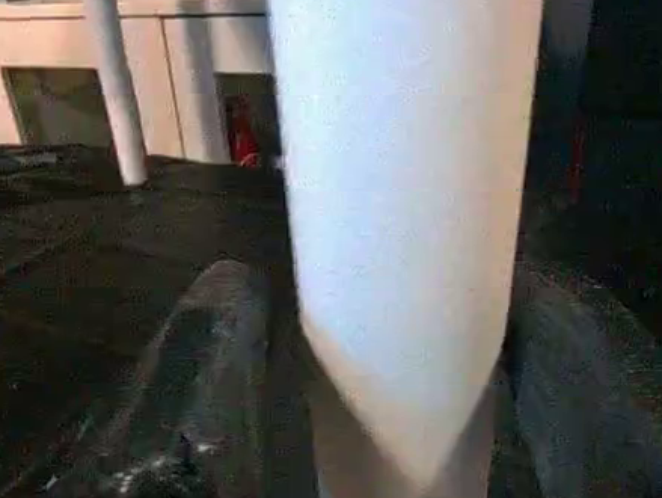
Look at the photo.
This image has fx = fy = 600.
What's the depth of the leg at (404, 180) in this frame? 8.0 centimeters
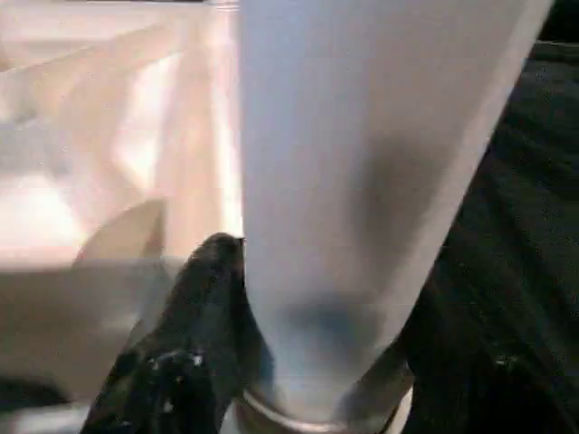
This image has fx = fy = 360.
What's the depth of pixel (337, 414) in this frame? 8.4 centimeters
